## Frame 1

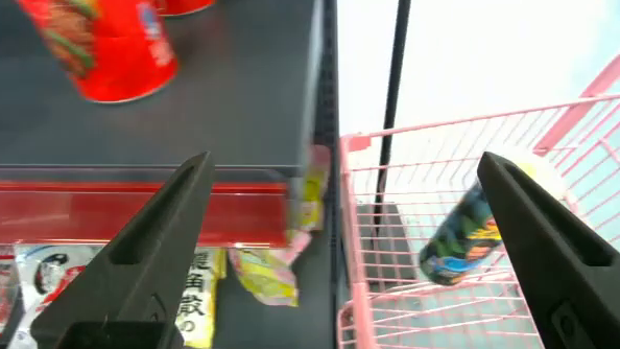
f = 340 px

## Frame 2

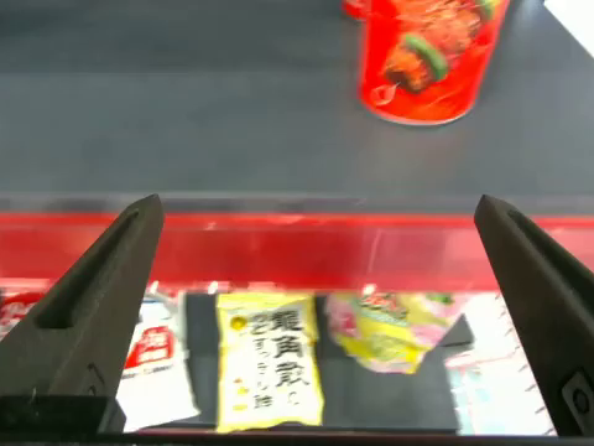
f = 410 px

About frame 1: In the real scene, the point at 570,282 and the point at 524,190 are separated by 31 millimeters, point to point.
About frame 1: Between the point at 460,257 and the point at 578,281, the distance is 321 millimeters.
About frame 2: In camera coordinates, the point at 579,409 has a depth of 78 millimeters.
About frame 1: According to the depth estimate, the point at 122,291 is 69 millimeters from the camera.
